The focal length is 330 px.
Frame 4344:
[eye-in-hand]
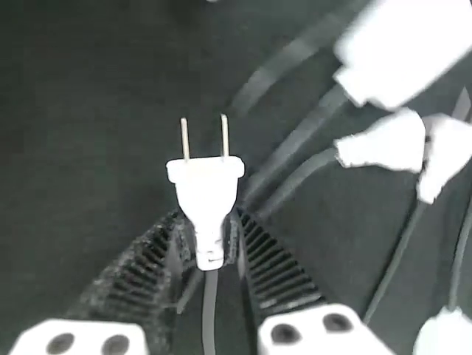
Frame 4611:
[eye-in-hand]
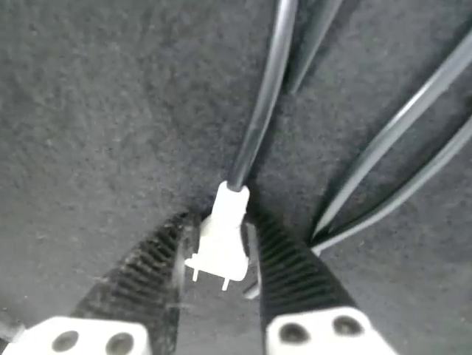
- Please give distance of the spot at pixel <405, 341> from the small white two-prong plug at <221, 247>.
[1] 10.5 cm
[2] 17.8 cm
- 1
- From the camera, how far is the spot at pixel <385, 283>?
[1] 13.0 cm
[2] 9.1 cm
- 1
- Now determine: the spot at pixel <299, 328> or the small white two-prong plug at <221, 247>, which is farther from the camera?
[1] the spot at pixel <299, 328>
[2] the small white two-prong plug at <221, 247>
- 2
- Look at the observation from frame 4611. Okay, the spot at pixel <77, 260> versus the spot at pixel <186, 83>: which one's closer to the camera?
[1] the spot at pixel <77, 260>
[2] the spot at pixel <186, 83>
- 2
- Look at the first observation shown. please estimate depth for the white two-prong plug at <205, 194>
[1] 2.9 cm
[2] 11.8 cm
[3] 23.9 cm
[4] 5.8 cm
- 2
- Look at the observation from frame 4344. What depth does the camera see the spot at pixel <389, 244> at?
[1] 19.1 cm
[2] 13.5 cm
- 1
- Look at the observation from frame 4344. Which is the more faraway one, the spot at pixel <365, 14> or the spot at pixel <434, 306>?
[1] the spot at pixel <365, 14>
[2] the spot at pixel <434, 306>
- 2
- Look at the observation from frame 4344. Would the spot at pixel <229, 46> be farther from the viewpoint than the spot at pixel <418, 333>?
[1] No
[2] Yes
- 1
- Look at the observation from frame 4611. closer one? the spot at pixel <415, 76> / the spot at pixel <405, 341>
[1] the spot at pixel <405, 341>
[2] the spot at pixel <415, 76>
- 2
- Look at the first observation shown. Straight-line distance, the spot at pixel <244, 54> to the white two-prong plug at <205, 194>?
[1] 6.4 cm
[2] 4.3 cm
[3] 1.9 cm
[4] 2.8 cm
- 1
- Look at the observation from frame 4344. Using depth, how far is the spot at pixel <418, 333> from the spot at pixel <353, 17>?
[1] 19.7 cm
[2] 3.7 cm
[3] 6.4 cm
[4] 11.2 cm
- 1
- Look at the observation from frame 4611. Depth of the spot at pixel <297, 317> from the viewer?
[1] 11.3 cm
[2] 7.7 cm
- 2
